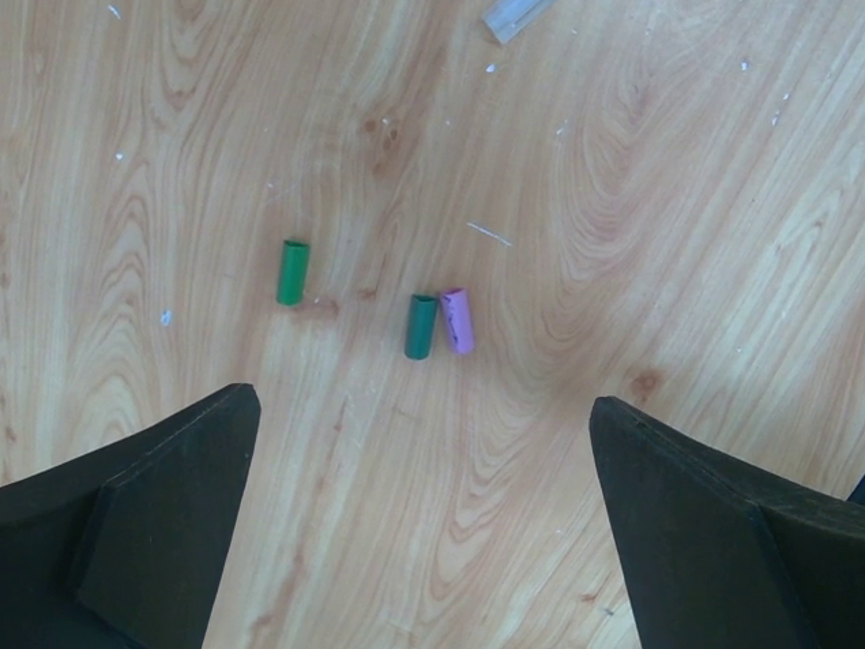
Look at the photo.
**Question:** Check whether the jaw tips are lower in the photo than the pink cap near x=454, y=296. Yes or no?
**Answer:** Yes

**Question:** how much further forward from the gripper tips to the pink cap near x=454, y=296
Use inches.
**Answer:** 4.2

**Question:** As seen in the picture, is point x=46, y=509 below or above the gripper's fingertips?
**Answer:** Below

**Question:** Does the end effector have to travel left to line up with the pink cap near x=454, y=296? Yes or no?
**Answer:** No

